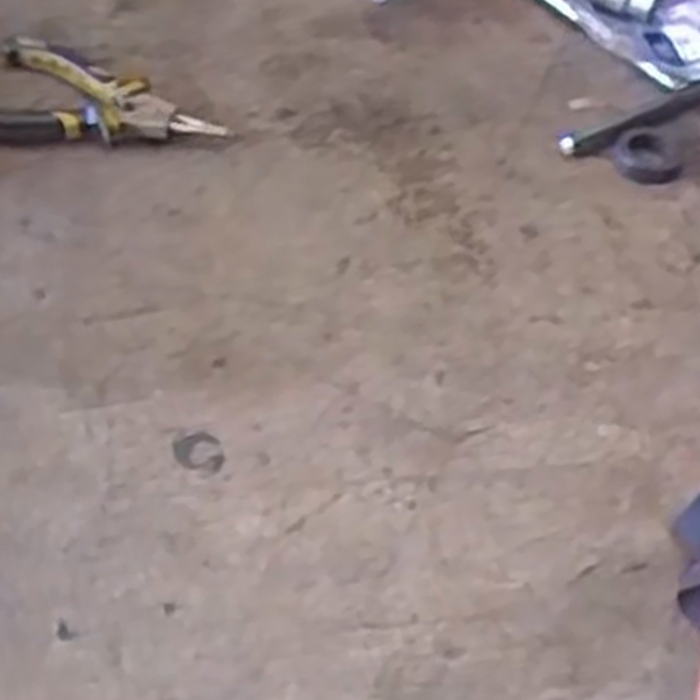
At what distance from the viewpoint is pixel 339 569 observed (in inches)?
20.79

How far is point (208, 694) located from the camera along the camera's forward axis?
48.4cm

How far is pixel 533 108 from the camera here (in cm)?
76.8

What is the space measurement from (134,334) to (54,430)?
0.225 feet

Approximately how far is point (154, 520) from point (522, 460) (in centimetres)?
16.5

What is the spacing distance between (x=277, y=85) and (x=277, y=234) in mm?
136

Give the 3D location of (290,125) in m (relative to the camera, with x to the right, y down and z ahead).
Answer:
(-0.034, -0.129, 0.737)

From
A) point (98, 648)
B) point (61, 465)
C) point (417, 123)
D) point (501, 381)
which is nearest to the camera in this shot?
point (98, 648)

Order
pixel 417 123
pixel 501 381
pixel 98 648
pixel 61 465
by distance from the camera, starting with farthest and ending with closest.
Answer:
pixel 417 123, pixel 501 381, pixel 61 465, pixel 98 648

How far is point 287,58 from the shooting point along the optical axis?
2.557 ft

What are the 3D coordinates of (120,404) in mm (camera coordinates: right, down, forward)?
(-105, 25, 581)

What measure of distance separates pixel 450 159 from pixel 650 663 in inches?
12.73

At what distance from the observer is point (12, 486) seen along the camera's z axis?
544mm

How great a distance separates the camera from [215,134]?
713 millimetres

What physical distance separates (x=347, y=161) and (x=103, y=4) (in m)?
0.219

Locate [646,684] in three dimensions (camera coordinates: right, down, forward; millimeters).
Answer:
(115, 130, 505)

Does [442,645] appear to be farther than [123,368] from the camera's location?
No

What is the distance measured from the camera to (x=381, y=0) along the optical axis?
822 millimetres

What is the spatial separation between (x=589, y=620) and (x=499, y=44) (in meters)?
0.415

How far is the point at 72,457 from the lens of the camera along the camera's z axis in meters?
0.556

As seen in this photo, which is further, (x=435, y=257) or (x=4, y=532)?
(x=435, y=257)

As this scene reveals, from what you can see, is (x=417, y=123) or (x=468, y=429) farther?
(x=417, y=123)

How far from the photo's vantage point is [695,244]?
0.693 metres
